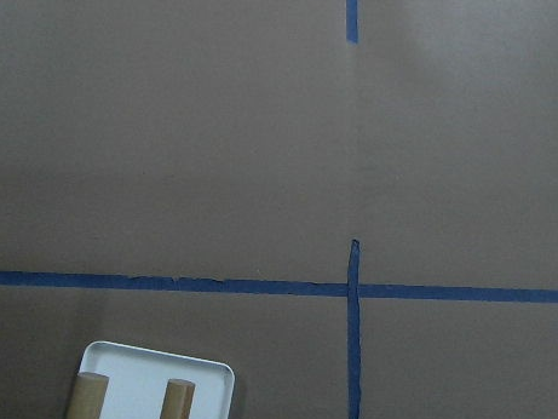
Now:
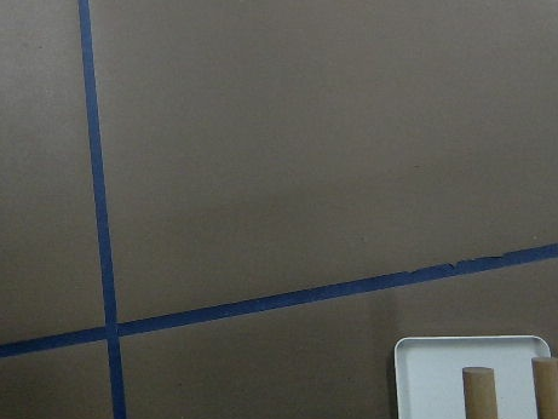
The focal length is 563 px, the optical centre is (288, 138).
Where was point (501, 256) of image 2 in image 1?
[222, 281]
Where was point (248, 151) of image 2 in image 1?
[8, 119]
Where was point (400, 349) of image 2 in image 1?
[92, 351]
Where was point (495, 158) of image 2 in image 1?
[247, 186]
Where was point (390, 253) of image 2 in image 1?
[116, 254]
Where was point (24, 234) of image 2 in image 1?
out of view
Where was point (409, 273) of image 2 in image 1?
[129, 278]
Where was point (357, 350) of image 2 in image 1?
[51, 344]
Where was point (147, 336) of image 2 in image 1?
out of view
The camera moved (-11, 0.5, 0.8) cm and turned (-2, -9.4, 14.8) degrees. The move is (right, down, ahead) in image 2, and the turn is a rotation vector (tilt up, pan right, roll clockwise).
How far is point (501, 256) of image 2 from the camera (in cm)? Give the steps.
Same point in image 1: (222, 281)
Lens distortion: small
With the camera's turn undone = (222, 281) rotated by (2, 9.4, -14.8) degrees = (350, 261)
Shift in x = 350 - 501 = -151 px
Pixels from centre = 350 - 288 = 62 px
Depth = (focal length · move right - pixels from centre · move ahead) / shift = (563 · (-11) - 62 · 0.8) / (-151) = (-6193 - 49.6) / (-151) = -6242.6 / (-151) = 41.3 cm
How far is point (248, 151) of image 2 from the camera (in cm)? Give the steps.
Same point in image 1: (8, 119)
Lens distortion: small
With the camera's turn undone = (8, 119) rotated by (2, 9.4, -14.8) degrees = (116, 158)
Shift in x = 116 - 248 = -132 px
Pixels from centre = 116 - 288 = -172 px
Depth = (focal length · move right - pixels from centre · move ahead) / shift = (563 · (-11) - (-172) · 0.8) / (-132) = (-6193 - (-137.6)) / (-132) = -6055.4 / (-132) = 45.9 cm
